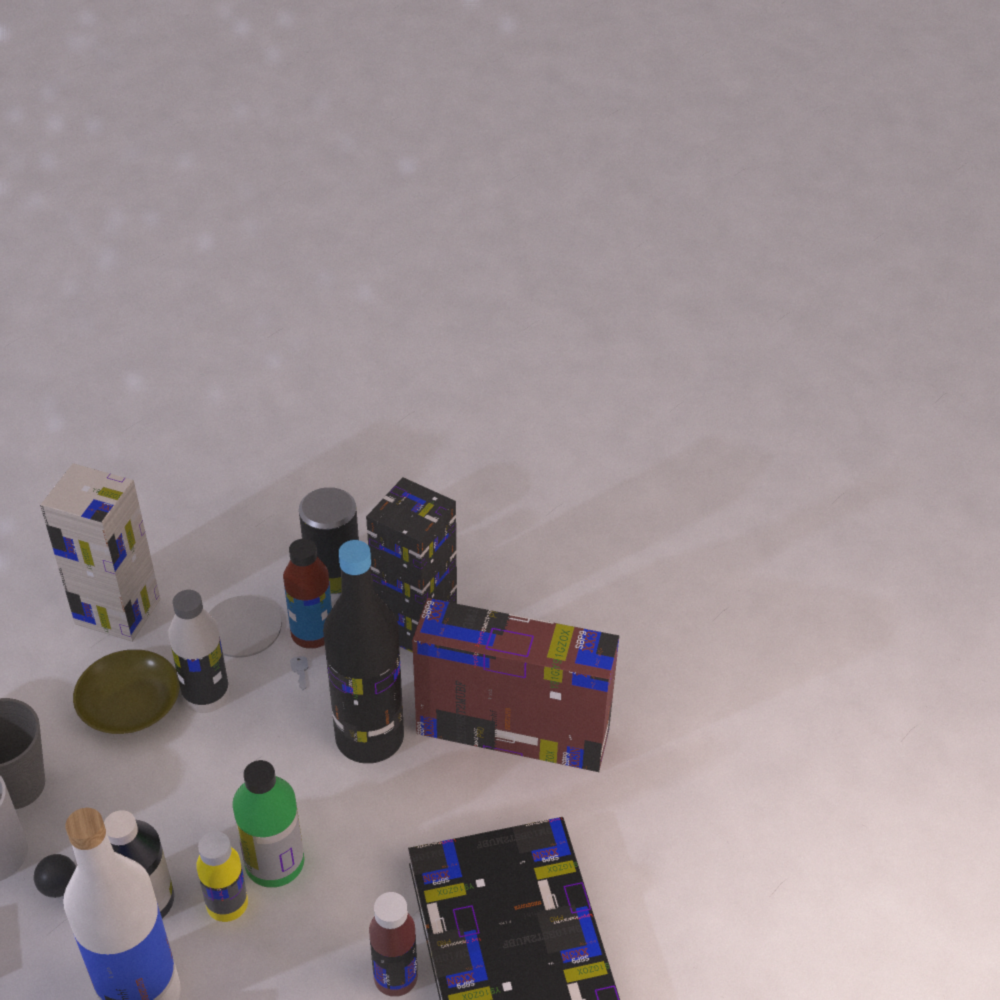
> How much distance separates the camera from the box at (413,552)? Tell me briefly.
The range from the camera to the box at (413,552) is 1.65 meters.
> need distance the box at (413,552) to the bottle at (393,946)
Tell me briefly.
The distance separating the box at (413,552) and the bottle at (393,946) is roughly 0.42 meters.
> Could you check if the bottle at (393,946) is closer to the camera than 2.8 meters? Answer yes or no.
Yes
> what is distance between point (5,286) and point (255,807)
Tell me briefly.
The 3D distance between point (5,286) and point (255,807) comes to 1.08 meters.
> 4 meters: is point (386,467) farther than that from the camera? Answer yes or no.
No
> Work out how far point (386,467) is from point (730,858). Tell me briefly.
The Euclidean distance from point (386,467) to point (730,858) measures 0.69 meters.
> Could you check which is nearer to the camera, point (5,286) or point (184,866)? Tell me briefly.
For point (5,286) versus point (184,866), closer to the camera is point (184,866).
